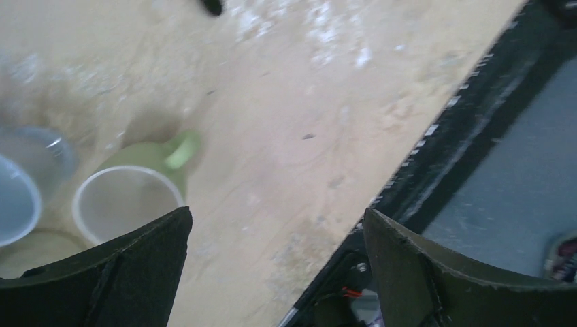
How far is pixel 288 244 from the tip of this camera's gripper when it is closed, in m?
0.280

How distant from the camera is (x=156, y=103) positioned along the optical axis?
30.6cm

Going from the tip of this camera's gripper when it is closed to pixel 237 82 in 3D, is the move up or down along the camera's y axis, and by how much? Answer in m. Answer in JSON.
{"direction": "up", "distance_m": 0.115}

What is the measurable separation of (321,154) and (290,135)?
50mm

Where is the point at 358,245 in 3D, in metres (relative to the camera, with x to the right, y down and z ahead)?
(0.100, 0.120, 0.443)

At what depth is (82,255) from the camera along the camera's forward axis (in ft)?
0.282

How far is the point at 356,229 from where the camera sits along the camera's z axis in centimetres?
43.2

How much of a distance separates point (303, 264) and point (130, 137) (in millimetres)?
288

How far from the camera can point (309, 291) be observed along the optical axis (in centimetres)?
45.9

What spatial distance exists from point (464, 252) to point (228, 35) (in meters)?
0.500

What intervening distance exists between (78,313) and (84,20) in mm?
296

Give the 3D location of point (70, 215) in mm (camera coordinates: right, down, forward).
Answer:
(-252, 56, 327)

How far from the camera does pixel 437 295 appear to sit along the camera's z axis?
0.074 m

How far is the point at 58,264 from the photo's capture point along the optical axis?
0.079 m

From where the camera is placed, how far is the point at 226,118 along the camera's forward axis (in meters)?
0.329

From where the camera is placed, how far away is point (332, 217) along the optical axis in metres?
0.416

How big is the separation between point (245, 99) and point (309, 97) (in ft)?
0.247

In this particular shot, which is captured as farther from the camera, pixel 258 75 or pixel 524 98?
pixel 524 98

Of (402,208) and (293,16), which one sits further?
(402,208)

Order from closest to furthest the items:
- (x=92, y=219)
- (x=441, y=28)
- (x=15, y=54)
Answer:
1. (x=92, y=219)
2. (x=15, y=54)
3. (x=441, y=28)

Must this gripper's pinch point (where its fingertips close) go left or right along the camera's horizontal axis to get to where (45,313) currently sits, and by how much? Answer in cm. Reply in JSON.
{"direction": "left", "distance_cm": 4.2}

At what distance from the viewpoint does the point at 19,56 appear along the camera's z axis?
26.4cm

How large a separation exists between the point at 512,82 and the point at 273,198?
0.363 metres

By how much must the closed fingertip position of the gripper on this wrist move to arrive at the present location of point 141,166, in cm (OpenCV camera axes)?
(-11.1, -2.4, 7.9)

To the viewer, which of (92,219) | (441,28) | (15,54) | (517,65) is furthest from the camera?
(517,65)

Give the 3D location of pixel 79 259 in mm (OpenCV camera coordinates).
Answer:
(-61, 27, 83)
